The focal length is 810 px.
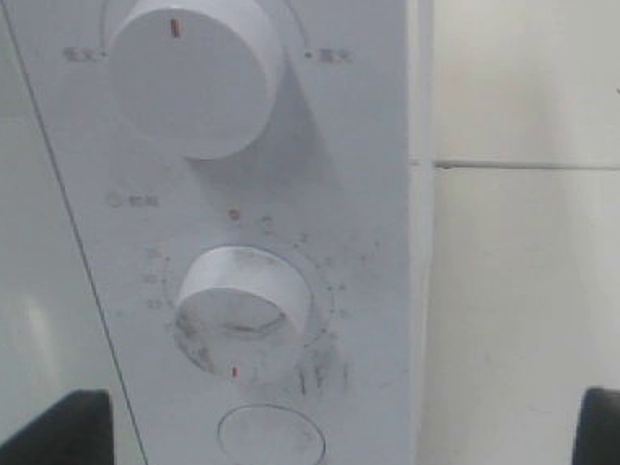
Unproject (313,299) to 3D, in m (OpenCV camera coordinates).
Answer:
(0.001, 0.019, 0.229)

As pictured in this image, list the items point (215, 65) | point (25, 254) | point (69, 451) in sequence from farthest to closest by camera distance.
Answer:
point (25, 254) > point (215, 65) > point (69, 451)

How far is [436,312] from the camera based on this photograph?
0.386 meters

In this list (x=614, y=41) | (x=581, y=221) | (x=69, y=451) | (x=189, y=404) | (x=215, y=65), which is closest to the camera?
(x=69, y=451)

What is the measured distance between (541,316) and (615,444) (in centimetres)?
28.5

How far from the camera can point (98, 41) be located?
192 millimetres

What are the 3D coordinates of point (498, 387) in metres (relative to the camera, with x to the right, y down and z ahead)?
(0.081, 0.066, 0.345)

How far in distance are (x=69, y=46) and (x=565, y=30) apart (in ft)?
1.724

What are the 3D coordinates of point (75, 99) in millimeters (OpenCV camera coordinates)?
(-57, -33, 203)

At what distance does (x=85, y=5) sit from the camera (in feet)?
0.616

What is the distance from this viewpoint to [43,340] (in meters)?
0.259

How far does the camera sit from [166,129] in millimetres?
184

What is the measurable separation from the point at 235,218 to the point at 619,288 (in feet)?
0.807

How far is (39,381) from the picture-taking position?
271 mm

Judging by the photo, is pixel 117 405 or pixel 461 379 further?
pixel 461 379

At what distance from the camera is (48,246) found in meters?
0.235

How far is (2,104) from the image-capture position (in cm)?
20.8

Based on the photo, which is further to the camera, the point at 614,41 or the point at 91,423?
the point at 614,41

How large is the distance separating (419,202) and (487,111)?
1.047ft

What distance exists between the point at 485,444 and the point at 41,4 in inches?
9.05

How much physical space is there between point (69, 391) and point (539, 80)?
41.7cm

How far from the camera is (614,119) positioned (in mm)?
518

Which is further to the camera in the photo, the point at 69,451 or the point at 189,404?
the point at 189,404
